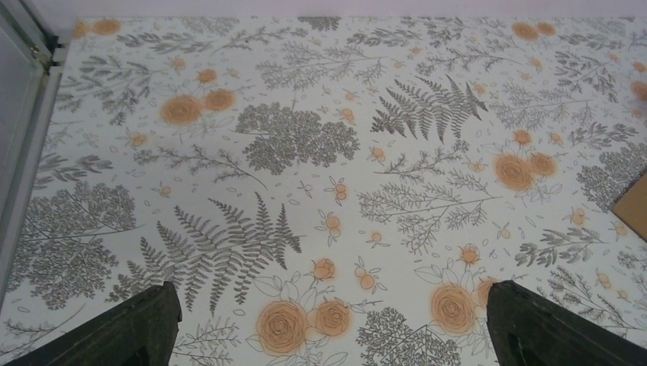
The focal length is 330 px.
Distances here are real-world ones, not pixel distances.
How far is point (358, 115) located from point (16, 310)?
1.122 feet

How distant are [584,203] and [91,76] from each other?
550 mm

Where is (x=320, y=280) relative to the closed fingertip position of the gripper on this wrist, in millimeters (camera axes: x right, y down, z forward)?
(-6, 50, 185)

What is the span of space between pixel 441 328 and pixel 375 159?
16.9 cm

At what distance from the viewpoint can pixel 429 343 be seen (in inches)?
10.54

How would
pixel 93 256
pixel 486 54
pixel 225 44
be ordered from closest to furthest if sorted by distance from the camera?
pixel 93 256, pixel 225 44, pixel 486 54

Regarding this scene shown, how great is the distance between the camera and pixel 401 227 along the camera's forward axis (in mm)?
314

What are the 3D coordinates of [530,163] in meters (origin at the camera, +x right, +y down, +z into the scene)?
(0.232, -0.021, 0.369)

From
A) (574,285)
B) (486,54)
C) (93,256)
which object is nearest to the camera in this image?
(93,256)

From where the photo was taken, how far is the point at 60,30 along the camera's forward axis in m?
0.40

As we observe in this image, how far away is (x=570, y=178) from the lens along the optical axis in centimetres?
36.7

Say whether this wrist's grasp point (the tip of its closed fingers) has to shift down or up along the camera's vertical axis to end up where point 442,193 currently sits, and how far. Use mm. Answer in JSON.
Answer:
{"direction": "up", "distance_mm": 23}

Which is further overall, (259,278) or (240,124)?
(240,124)

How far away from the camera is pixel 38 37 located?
0.38 meters

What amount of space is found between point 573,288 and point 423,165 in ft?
0.58

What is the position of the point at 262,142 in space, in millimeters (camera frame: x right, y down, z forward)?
(-64, -40, 339)

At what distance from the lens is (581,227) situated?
338 mm

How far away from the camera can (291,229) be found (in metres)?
0.30

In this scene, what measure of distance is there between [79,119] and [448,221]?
1.244 ft

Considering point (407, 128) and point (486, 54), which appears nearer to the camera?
point (407, 128)

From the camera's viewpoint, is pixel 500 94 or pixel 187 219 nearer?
pixel 187 219

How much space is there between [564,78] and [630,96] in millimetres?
91

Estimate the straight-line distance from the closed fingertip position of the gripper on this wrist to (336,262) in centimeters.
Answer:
19.8

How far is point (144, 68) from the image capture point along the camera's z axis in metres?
0.37

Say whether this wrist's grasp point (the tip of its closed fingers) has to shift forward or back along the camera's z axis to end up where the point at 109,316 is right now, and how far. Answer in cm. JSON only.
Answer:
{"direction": "back", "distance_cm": 2.4}

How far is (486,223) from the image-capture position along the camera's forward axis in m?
0.33

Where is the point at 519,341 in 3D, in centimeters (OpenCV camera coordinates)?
(4.7, 3.9, 7.9)
